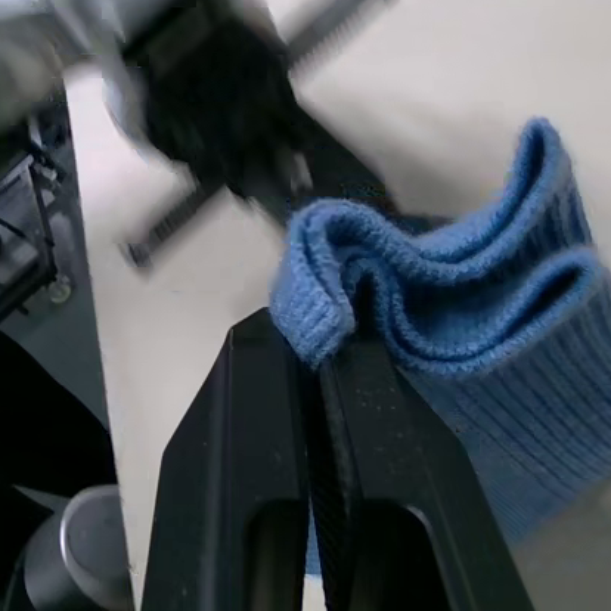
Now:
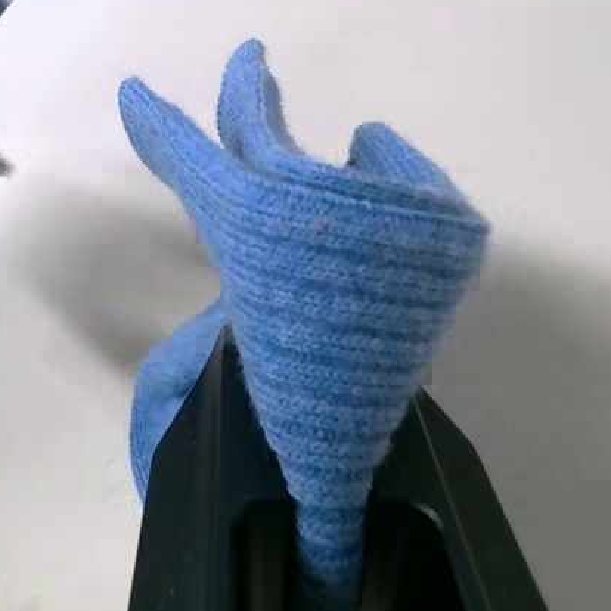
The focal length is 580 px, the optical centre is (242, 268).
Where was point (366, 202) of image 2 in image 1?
moved
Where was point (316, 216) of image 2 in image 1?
moved
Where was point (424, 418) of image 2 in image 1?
on the gripper
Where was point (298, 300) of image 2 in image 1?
moved
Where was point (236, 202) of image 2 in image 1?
moved
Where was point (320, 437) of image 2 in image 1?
moved
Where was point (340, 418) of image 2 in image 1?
moved
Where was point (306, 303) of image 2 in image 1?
moved
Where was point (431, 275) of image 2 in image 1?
on the gripper
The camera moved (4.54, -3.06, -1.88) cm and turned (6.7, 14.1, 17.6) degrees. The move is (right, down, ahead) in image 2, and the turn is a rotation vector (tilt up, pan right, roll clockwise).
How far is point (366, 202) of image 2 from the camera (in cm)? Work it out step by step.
In image 1: it moved, so can't triangulate
Estimated depth ≈ 5.2 cm
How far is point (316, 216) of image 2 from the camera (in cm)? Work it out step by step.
In image 1: it moved, so can't triangulate
Estimated depth ≈ 5.2 cm
